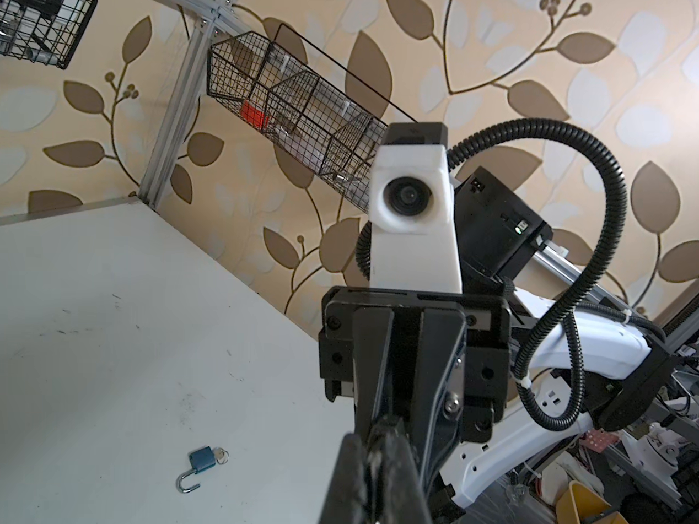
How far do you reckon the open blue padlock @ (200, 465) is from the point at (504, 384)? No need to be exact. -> approx 0.44 m
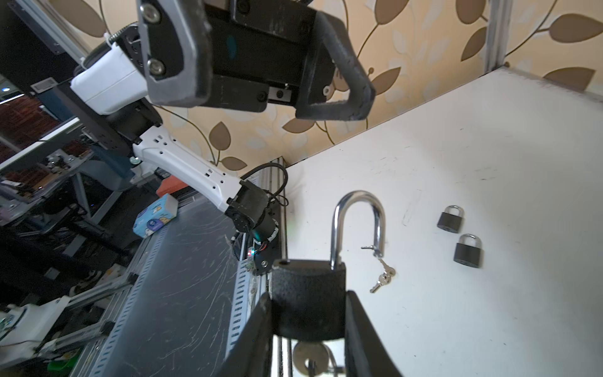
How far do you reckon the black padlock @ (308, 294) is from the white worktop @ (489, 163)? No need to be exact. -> approx 0.51 m
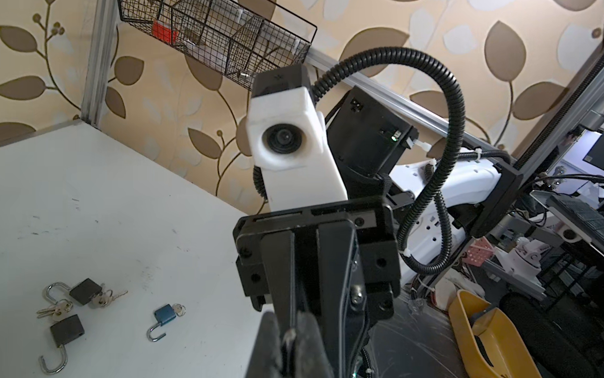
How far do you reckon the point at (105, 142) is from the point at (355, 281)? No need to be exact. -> approx 0.80 m
